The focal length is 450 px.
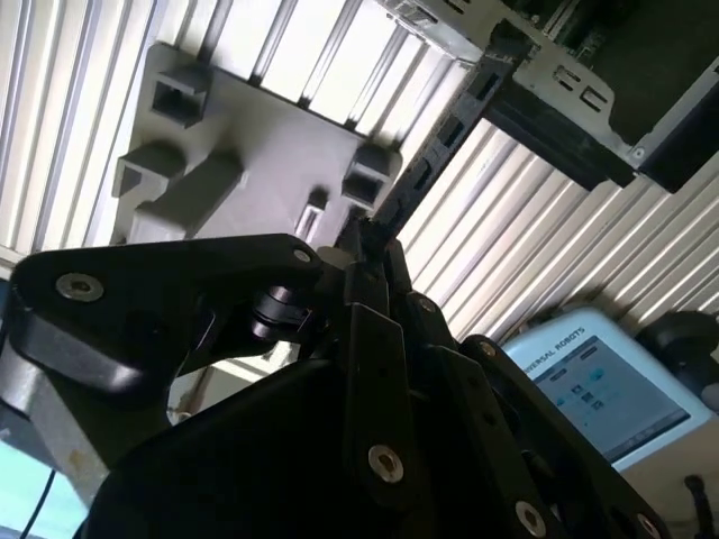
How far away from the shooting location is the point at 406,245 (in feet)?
1.307

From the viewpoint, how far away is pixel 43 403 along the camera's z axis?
0.213 ft

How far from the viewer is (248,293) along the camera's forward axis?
9.7 centimetres

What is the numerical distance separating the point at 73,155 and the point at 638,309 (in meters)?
0.529

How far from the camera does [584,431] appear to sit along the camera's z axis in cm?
46.7

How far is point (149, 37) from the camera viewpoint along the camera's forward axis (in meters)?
0.321

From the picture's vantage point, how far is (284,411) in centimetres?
7.2

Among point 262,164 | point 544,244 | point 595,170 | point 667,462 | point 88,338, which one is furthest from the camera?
point 667,462

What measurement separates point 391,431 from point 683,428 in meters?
0.532

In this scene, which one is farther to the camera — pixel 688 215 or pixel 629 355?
pixel 629 355

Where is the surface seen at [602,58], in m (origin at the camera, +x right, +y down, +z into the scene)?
(0.168, -0.144, 0.302)

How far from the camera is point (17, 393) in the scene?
0.069 metres

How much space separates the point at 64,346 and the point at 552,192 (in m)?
0.378

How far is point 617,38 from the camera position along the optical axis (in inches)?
11.61

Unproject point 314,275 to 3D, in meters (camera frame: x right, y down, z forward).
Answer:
(-0.011, 0.002, 0.111)

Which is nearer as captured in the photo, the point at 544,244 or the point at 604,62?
the point at 604,62

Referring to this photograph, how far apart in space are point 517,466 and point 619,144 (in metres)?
0.171

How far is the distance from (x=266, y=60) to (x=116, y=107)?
0.126 m

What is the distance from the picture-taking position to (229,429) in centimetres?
6.4

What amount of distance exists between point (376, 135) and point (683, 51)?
0.201m

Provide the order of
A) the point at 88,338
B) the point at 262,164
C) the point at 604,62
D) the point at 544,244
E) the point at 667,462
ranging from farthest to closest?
the point at 667,462, the point at 544,244, the point at 262,164, the point at 604,62, the point at 88,338

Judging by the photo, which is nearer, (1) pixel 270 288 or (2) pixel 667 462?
(1) pixel 270 288

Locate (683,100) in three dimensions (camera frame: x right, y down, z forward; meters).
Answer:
(0.135, -0.070, 0.183)
